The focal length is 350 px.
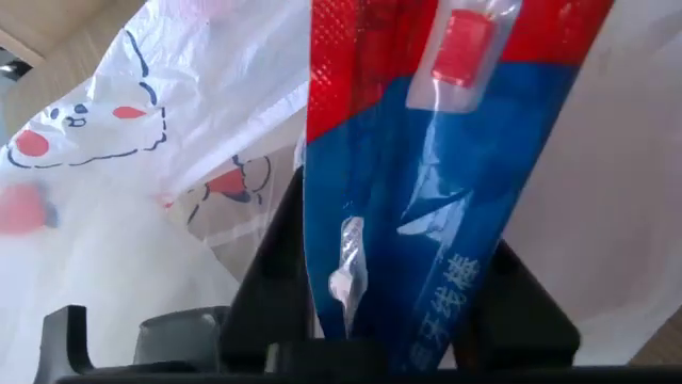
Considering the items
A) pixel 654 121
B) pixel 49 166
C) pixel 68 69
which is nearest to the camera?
pixel 49 166

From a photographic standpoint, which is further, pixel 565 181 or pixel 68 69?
pixel 68 69

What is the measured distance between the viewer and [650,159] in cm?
17.4

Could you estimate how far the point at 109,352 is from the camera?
192mm

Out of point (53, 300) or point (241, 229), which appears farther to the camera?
point (241, 229)

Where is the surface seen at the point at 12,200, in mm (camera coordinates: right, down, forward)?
(-143, 5, 150)

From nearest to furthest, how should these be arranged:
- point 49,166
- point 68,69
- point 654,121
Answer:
point 49,166
point 654,121
point 68,69

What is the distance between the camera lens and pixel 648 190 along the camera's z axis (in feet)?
0.552

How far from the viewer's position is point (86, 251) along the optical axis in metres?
0.183

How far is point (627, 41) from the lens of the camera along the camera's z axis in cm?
19.5

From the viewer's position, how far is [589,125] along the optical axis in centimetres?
18.9

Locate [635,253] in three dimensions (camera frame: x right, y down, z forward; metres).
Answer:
(0.136, 0.030, 0.159)

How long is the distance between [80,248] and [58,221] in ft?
0.067

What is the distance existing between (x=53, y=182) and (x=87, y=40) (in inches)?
12.60

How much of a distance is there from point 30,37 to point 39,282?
0.404 meters

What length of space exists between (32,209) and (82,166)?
32mm

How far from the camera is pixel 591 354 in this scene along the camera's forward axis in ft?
0.493

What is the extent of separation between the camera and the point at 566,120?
194 millimetres

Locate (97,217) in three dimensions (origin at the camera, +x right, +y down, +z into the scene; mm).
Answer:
(-125, 14, 177)

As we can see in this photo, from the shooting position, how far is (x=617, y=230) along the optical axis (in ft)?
0.545

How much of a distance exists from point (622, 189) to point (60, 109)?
0.839 feet

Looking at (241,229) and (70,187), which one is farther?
(241,229)

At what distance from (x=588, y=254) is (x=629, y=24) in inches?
5.34
